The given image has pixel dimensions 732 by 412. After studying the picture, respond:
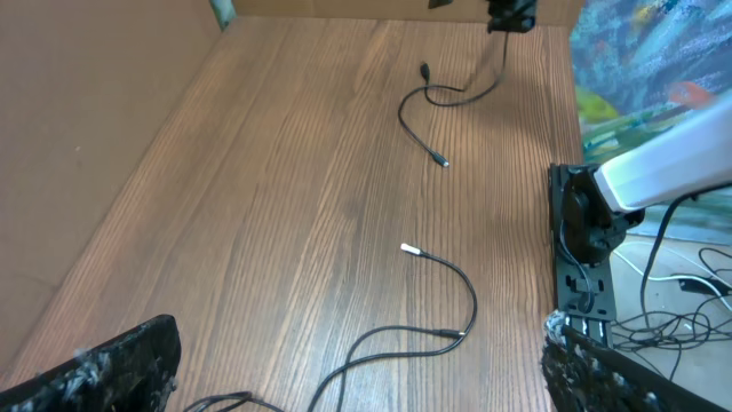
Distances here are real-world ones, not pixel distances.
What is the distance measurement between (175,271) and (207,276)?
0.184 feet

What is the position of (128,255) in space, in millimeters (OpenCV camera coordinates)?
(-393, 81, 608)

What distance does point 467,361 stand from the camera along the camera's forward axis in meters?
0.48

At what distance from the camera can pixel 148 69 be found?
2.346 feet

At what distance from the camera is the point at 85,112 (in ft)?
1.98

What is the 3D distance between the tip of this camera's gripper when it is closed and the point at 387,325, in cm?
43.7

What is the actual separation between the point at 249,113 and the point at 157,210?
0.26 meters

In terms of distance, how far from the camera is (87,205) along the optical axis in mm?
625

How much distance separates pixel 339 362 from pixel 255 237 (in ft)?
0.79

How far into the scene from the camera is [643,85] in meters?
0.91

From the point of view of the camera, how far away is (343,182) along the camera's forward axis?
64.5 centimetres

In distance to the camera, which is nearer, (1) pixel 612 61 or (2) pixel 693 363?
(1) pixel 612 61

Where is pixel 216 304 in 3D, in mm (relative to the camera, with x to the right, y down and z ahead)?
(-223, 146, 549)

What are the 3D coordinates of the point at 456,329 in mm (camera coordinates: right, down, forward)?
(121, 165, 500)

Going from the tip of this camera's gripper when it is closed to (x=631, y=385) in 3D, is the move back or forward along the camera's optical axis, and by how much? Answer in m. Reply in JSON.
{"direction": "back", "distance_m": 0.030}

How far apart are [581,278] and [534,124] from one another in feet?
1.00

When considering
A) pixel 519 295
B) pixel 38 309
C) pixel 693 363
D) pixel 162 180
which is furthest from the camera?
pixel 693 363

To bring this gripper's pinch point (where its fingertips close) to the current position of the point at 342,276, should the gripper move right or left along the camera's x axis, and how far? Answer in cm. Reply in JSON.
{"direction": "left", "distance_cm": 3.6}

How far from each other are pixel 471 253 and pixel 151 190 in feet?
1.88

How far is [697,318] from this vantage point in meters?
1.22

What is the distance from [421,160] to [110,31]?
1.895ft

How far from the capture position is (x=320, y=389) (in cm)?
47.6

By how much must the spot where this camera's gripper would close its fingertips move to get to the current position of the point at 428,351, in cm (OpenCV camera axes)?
(8.2, 15.8, 39.4)

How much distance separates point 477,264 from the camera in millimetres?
545

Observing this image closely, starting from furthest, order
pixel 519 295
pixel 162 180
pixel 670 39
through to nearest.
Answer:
pixel 670 39 → pixel 162 180 → pixel 519 295

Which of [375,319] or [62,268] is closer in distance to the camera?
[375,319]

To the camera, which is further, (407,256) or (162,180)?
(162,180)
